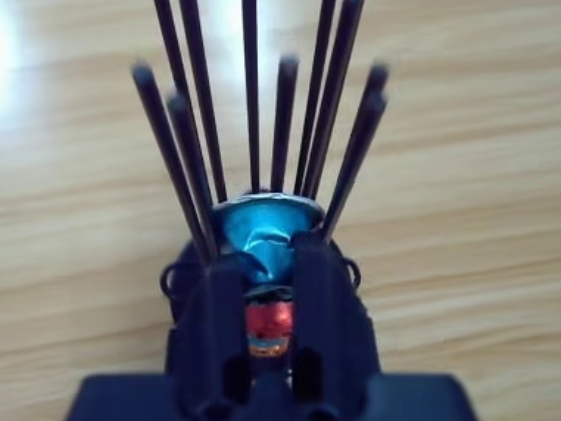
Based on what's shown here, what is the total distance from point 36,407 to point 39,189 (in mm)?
140

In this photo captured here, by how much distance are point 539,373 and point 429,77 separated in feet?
0.73

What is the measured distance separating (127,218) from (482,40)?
1.004 feet

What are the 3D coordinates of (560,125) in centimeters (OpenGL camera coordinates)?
(20.6, 6.1, -33.9)

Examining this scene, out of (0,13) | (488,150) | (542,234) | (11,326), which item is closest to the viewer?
(11,326)

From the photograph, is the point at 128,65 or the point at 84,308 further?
the point at 128,65

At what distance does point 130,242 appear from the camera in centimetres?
27.8

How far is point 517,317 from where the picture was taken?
0.887 ft

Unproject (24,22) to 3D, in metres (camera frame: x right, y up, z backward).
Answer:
(-0.197, 0.143, -0.352)

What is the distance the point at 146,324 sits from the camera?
0.836ft

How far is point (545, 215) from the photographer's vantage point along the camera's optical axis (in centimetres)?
30.4

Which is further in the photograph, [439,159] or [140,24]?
[140,24]

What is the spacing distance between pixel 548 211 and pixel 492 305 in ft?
0.27

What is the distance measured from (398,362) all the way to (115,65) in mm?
289

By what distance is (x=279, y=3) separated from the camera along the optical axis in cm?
37.6

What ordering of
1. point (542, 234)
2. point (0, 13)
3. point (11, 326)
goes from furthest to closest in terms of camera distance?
point (0, 13), point (542, 234), point (11, 326)

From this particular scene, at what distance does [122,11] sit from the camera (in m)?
0.36

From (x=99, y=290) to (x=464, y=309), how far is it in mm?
227

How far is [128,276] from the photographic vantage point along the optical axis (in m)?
0.27

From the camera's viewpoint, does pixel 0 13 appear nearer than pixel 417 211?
No

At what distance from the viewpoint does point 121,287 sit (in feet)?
0.87

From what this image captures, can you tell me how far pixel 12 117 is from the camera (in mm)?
314

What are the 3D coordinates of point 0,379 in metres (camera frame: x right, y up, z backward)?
(-0.161, -0.096, -0.235)
